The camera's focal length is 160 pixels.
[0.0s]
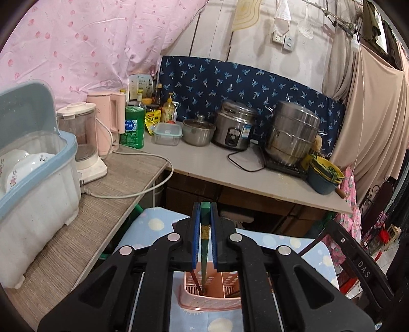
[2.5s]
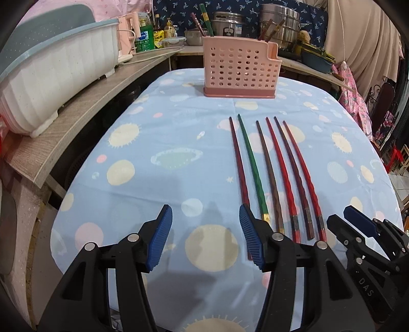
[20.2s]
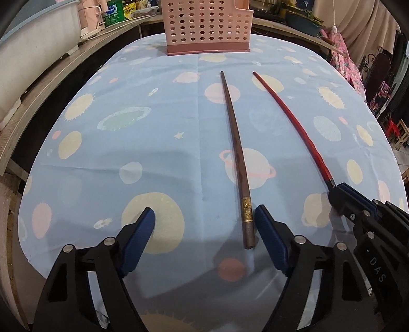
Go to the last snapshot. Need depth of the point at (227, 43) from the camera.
Maybe 10.3 in.
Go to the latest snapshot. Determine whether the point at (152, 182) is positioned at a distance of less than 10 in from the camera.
Yes.
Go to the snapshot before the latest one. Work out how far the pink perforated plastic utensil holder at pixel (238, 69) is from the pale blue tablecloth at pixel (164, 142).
They're about 9.1 in apart.
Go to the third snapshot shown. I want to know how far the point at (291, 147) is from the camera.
Somewhere near 5.9 in.
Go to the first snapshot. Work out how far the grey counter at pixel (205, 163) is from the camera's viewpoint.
About 27.6 in from the camera.
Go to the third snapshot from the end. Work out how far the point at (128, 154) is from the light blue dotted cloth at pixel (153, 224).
12.4 in
